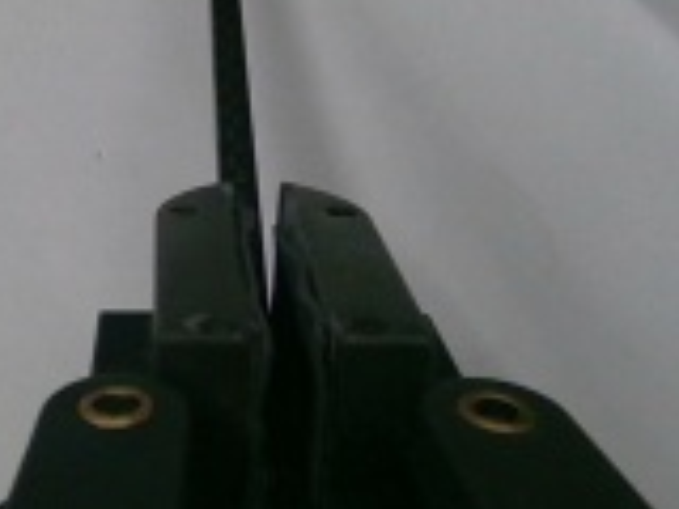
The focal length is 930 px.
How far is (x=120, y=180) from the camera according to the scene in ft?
0.53

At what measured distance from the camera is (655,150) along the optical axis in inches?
6.64

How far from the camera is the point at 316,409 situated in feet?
0.25

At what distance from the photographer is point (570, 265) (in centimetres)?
15.9

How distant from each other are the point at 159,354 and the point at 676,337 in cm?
10.6

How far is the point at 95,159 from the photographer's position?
0.531 feet

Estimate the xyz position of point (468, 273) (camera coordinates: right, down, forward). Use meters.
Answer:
(0.020, 0.003, 0.157)

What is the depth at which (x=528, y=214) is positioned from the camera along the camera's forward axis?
0.16 meters

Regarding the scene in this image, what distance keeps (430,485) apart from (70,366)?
93 mm

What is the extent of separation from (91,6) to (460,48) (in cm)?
7.2

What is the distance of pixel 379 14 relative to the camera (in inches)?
6.99

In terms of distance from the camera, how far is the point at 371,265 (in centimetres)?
8.4

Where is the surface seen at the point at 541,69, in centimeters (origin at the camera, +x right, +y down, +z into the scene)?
(3.5, -3.4, 17.4)

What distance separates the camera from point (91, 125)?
16.5cm

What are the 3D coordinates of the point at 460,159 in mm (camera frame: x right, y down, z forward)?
(20, -17, 166)

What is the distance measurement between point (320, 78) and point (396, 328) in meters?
0.10

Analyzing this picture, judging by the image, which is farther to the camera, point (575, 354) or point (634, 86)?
point (634, 86)

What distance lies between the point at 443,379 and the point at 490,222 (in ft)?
0.29

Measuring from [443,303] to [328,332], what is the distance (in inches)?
3.25
